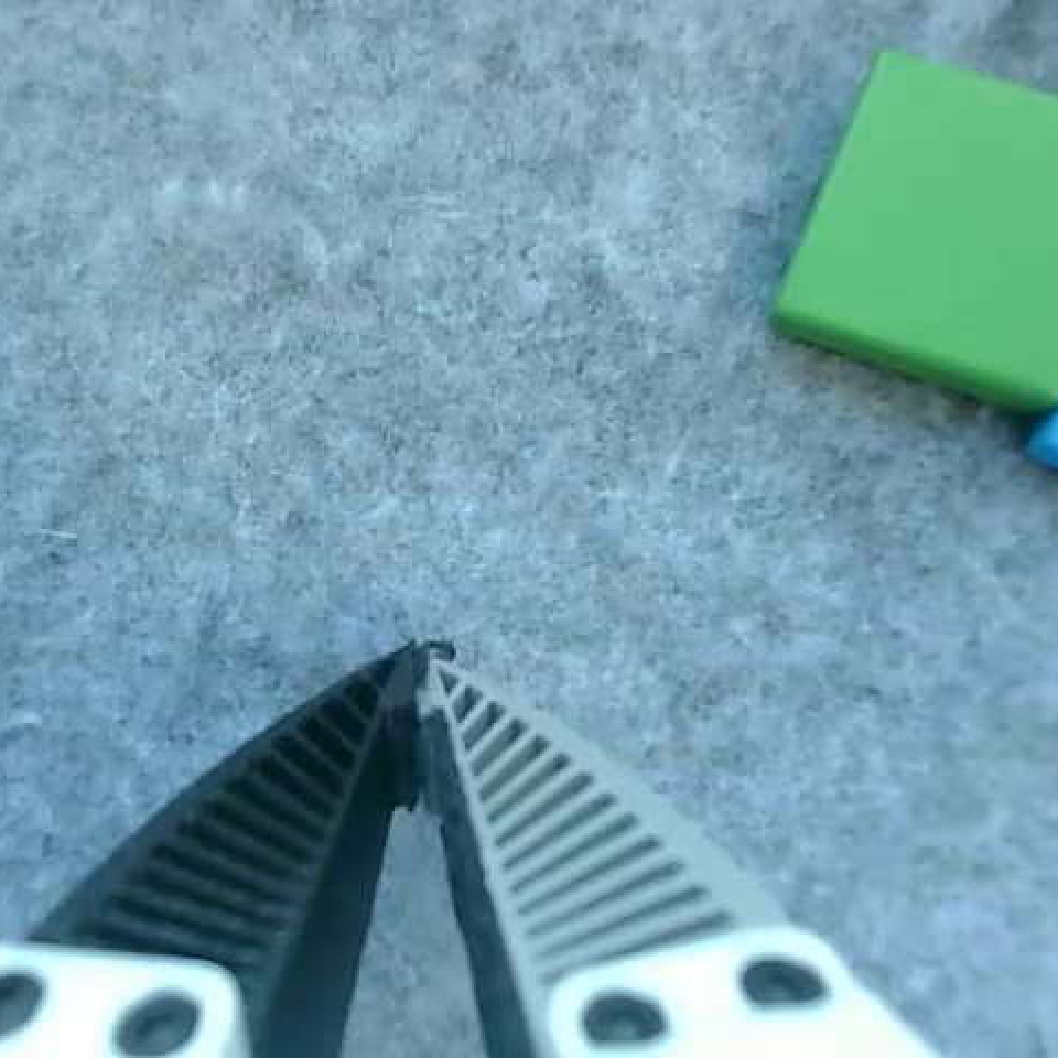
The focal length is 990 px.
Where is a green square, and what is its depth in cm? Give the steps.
Pixel: (979, 203)
Edges: (919, 376), (1015, 87)
Apparent size = sqrt((1015 - 919)**2 + (376 - 87)**2) = 305 px
True size ~ 3.6 cm
Distance from the camera = focal length * true size / apparent size = 990 * 3.6 / 305 = 11.7 cm
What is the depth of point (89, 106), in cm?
14.7
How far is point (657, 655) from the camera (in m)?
0.129
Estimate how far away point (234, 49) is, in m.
0.145
